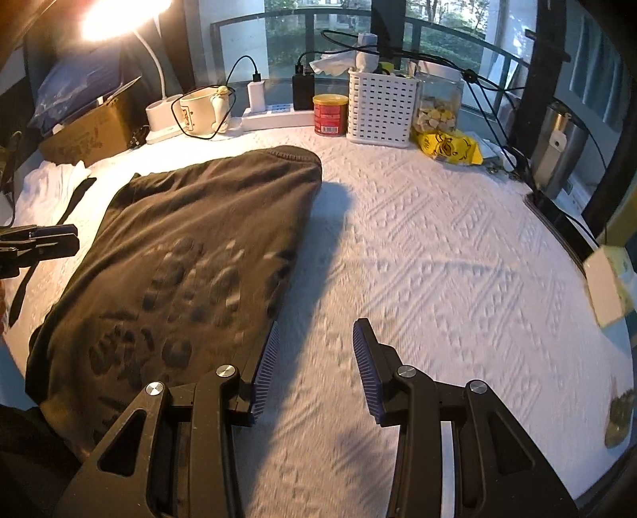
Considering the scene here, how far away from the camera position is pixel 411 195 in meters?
0.259

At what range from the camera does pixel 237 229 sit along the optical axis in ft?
0.629

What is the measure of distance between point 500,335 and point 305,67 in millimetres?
455

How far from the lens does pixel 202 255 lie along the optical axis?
178 millimetres

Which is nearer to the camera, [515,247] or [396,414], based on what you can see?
[396,414]

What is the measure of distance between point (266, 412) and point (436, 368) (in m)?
0.118

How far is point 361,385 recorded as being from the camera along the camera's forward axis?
143mm

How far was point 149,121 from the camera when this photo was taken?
15.22 inches

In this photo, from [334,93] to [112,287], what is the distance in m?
0.417

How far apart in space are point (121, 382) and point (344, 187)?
0.282 meters

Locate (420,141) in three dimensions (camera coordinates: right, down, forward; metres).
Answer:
(0.160, -0.181, 0.321)

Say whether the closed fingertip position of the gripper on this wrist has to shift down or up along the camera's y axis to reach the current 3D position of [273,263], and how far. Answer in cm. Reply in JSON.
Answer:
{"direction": "up", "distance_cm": 3.4}

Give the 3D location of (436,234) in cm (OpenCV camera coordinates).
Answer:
(11.8, -2.5, 22.1)

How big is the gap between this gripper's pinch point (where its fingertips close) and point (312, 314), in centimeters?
4.6

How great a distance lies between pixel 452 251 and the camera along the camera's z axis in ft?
0.680

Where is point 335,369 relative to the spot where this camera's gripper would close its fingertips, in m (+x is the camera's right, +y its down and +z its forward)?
(0.012, 0.035, 0.021)

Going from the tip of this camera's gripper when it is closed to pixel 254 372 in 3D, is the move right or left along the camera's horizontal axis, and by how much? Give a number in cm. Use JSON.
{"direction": "left", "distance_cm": 2.3}

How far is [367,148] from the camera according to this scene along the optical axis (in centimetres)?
32.8

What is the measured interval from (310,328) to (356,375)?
46mm

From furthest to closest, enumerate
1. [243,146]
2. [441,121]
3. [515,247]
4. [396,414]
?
[243,146]
[441,121]
[515,247]
[396,414]

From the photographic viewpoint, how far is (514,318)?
159 mm

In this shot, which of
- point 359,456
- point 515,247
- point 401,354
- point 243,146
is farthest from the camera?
point 243,146

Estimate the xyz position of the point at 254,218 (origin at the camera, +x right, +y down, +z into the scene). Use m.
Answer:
(-0.050, -0.034, 0.196)

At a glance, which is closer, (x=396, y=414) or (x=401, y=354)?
(x=396, y=414)

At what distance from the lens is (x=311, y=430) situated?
0.125 m

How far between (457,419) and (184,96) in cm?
56.8

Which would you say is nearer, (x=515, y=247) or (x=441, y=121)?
(x=515, y=247)
